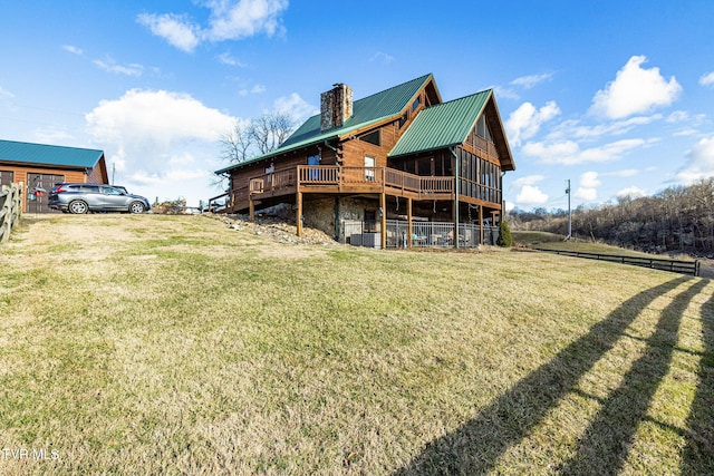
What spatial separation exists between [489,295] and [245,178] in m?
21.6

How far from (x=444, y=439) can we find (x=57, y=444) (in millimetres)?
3539

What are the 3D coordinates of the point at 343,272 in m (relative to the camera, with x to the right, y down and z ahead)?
(-0.34, 0.84, 8.55)

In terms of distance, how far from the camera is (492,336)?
217 inches

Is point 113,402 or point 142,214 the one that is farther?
point 142,214

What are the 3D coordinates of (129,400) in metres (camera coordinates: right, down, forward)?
(-2.39, 1.71, 3.69)

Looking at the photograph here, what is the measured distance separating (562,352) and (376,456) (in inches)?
135

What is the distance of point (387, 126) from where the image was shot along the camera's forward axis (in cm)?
2198

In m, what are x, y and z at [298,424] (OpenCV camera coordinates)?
(-0.59, 1.88, 3.53)

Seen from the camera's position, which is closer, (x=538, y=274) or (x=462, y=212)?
(x=538, y=274)

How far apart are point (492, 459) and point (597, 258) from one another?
72.4 ft

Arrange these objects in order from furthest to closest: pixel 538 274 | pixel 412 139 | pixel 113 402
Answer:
pixel 412 139, pixel 538 274, pixel 113 402

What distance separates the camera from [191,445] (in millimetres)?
3215

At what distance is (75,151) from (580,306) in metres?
30.9

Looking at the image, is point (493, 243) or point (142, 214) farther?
point (493, 243)

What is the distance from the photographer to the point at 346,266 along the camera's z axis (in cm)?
924

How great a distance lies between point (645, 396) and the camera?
4.15 m

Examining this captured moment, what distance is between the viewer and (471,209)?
24.3 metres

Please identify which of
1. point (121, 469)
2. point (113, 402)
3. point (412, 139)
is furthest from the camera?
point (412, 139)

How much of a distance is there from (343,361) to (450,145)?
1705 centimetres

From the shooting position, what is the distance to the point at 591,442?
341 cm

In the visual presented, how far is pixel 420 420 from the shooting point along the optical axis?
363 centimetres

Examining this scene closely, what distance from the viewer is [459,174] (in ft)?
66.5
